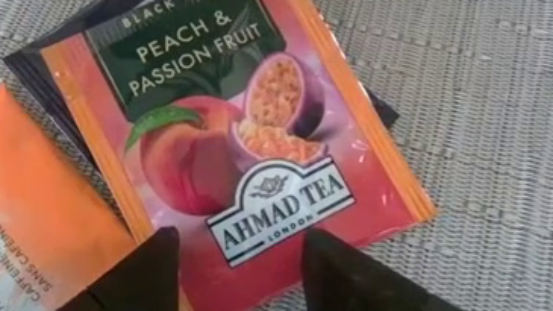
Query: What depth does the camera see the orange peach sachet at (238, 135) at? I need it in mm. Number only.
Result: 113
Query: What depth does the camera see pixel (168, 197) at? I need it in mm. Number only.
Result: 108
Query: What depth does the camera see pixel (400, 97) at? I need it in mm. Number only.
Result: 128
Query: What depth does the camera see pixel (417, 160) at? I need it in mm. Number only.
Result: 122
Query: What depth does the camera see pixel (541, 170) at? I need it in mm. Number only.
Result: 125
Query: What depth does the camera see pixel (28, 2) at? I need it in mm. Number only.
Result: 124
